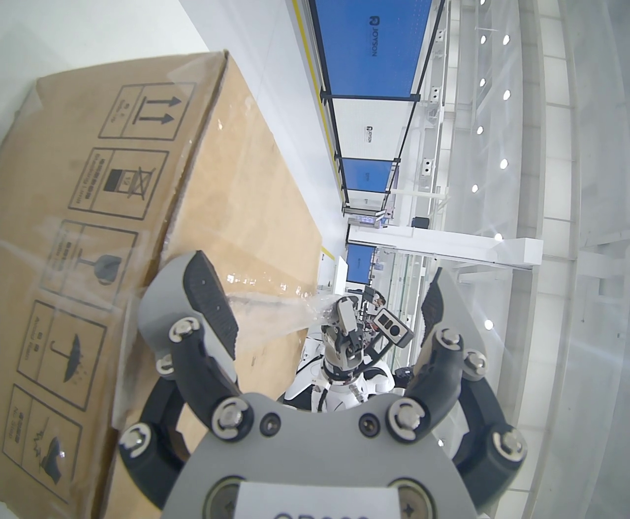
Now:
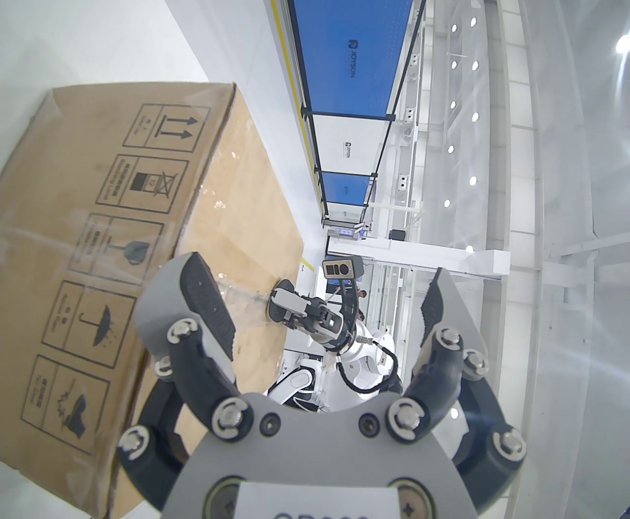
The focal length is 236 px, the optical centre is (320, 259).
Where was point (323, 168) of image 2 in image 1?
[343, 154]
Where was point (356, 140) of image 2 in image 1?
[378, 124]
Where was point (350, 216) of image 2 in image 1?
[371, 203]
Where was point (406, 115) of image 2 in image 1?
[431, 95]
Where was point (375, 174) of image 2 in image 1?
[398, 159]
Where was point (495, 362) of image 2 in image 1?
[522, 355]
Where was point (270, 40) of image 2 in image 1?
[287, 21]
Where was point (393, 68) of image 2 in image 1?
[417, 45]
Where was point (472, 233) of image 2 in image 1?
[502, 220]
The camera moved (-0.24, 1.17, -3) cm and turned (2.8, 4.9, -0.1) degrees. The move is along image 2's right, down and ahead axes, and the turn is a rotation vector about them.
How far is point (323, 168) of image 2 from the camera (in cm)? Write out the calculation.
Match in image 1: (343, 154)
Lens distortion: small
Corrected for the turn = (343, 154) rotated by (-2.8, -4.9, 0.1) degrees = (323, 168)
Disparity in x = 323 − 323 = 0 px, too small to triangulate
Depth ≈ 413.4 cm
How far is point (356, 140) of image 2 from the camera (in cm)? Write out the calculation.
Match in image 1: (378, 124)
Lens distortion: small
Corrected for the turn = (378, 124) rotated by (-2.8, -4.9, 0.1) degrees = (356, 141)
Disparity in y = 141 − 140 = 1 px, too small to triangulate
Depth ≈ 335.4 cm
